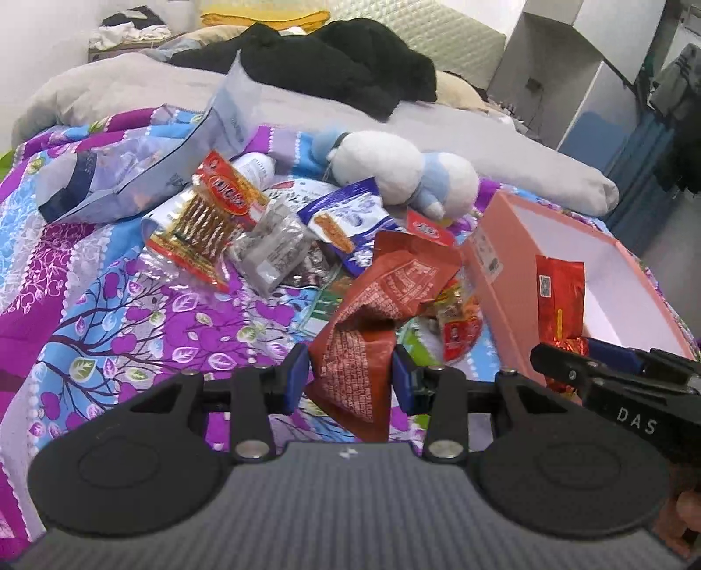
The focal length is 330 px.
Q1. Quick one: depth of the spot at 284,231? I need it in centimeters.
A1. 33.4

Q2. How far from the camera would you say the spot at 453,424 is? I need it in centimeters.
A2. 7.0

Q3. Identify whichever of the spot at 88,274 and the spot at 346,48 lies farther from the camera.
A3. spot at 346,48

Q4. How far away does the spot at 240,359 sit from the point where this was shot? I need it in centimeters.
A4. 24.3

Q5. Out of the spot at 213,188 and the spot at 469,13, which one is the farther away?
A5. spot at 469,13

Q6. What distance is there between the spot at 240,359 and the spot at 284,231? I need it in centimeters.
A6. 14.5

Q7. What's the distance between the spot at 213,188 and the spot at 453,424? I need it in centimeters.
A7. 33.2

